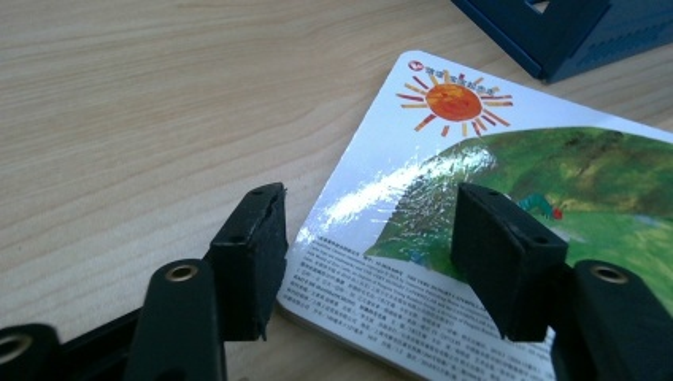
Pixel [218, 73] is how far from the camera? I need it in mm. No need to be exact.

Somewhere near 156 millimetres.

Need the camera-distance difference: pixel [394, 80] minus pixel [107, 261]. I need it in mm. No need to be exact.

48 millimetres behind.

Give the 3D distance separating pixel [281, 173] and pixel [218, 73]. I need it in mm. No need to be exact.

roughly 62 millimetres

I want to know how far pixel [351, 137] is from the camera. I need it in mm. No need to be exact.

It's about 144 millimetres away.

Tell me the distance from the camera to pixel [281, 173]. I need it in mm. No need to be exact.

That's 131 millimetres.

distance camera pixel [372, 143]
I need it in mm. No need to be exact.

137 millimetres or so.

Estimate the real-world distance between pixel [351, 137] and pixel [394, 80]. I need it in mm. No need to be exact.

Somewhere around 37 millimetres.

